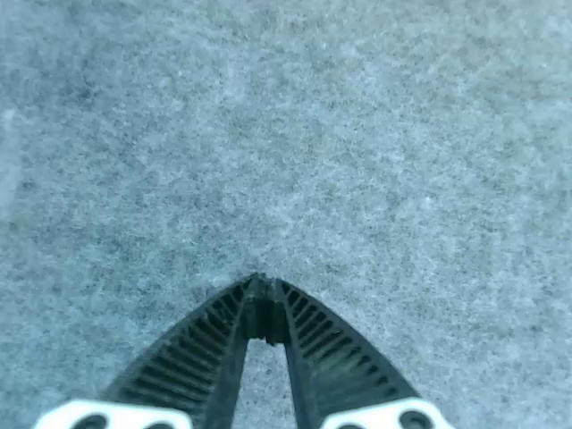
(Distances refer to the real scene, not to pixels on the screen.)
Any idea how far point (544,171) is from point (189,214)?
Around 131 millimeters
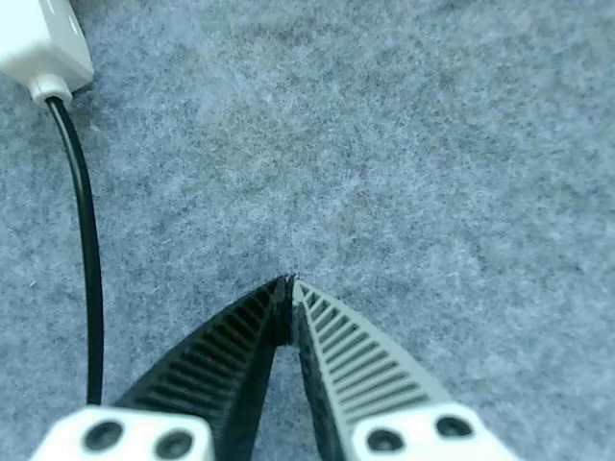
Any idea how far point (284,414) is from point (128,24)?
Around 133 millimeters
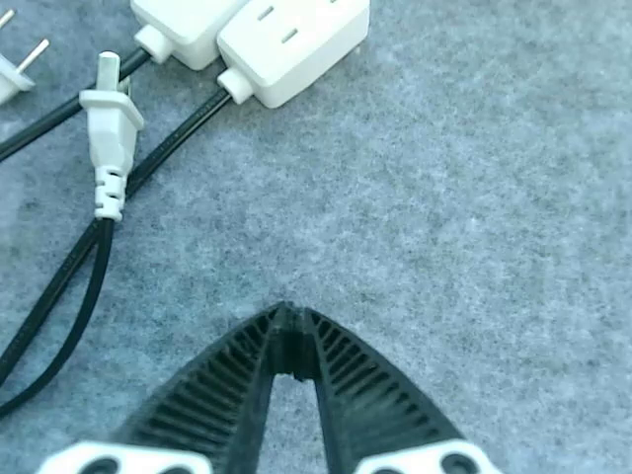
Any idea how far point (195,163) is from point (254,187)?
Around 22 millimeters
